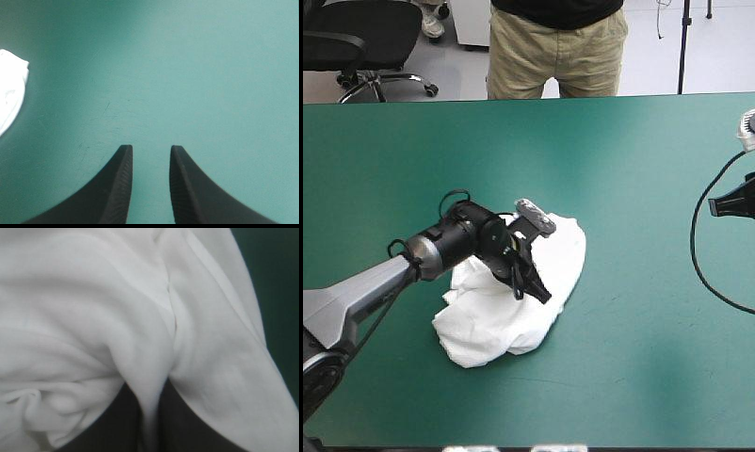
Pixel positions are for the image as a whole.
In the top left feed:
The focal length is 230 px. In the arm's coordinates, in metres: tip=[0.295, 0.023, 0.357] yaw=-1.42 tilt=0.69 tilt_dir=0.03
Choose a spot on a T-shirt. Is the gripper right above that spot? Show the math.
T-shirt: at (9, 89)
Going straight down, the gripper lands at: (130, 172)
Offset right in the picture ≈ -0.215 m
Offset up in the picture ≈ 0.133 m
Picture right, in the arm's axes = (cos(yaw), sin(yaw)) = (cos(-1.42), sin(-1.42)) = (0.150, -0.989)
Picture up, in the arm's axes = (-sin(yaw), cos(yaw)) = (0.989, 0.150)
Move = offset right · picture right + offset up · picture up = -0.215 · (0.150, -0.989) + 0.133 · (0.989, 0.150) = (0.099, 0.233) m
Goal = tip + move = (0.295, 0.023) + (0.099, 0.233) = (0.394, 0.256) m
Distance to move = √(0.099² + 0.233²) = 0.253 m
Lined up (within 0.02 m)? 0.253 ≥ 0.02, so no
